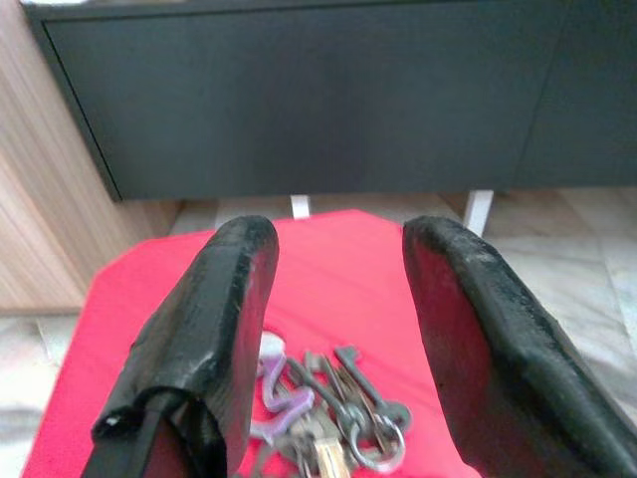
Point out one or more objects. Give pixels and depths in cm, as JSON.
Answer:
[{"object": "keys", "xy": [334, 407], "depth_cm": 21.5}]

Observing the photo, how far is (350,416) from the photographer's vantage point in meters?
0.211

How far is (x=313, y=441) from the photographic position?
200mm

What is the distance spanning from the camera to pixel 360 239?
0.339 meters

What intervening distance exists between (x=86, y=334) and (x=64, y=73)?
545mm

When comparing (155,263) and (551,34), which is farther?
(551,34)

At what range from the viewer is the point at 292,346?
261 millimetres

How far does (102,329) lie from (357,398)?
0.188m

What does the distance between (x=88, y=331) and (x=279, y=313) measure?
13.6cm

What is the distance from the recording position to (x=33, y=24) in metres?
0.602

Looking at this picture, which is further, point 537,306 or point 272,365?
point 272,365

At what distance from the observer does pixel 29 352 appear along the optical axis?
83.3 cm

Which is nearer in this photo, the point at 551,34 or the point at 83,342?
the point at 83,342

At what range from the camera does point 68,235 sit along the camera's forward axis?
68.0 cm

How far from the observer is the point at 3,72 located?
1.846ft

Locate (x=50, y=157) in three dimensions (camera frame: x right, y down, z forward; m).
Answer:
(-0.430, -0.123, 0.643)

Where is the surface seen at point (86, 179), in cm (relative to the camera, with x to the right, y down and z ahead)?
(-42.2, -9.9, 72.8)

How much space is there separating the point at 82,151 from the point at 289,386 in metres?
0.673
